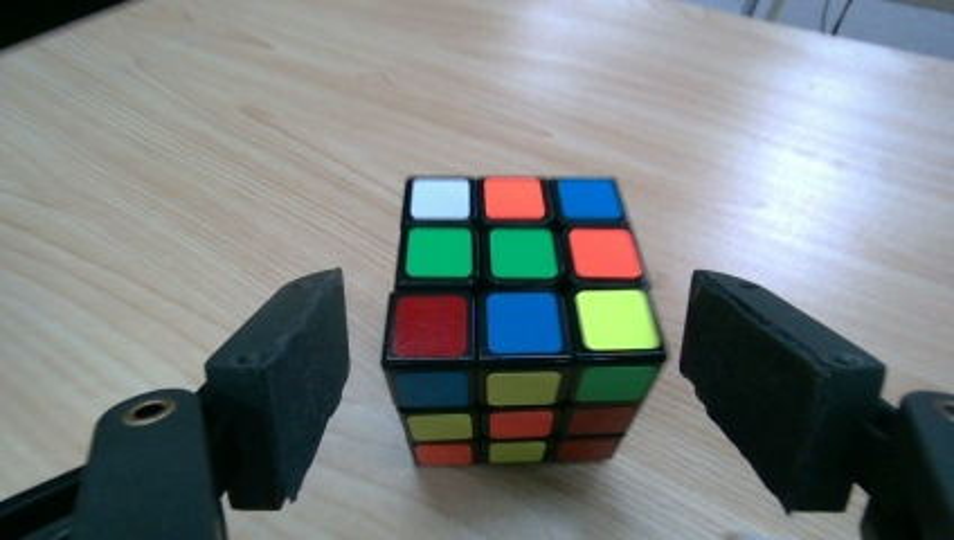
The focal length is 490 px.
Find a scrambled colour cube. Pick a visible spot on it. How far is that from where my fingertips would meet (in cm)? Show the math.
Where the fingertips would meet: at (514, 298), depth: about 11.2 cm
Scrambled colour cube: at (518, 295), depth: about 9.0 cm
Ahead = object depth - fingertip depth = 9.0 - 11.2 = -2.2 cm
Right of the fingertips: about -0.1 cm
Down from the fingertips: about -0.2 cm
Straight-line distance = sqrt(ahead^2 + right^2 + down^2) = sqrt((-2.2)^2 + (-0.1)^2 + (-0.2)^2) = 2.2 cm
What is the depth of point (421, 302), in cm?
8.5
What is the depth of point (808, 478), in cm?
6.9
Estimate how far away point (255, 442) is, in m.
0.066
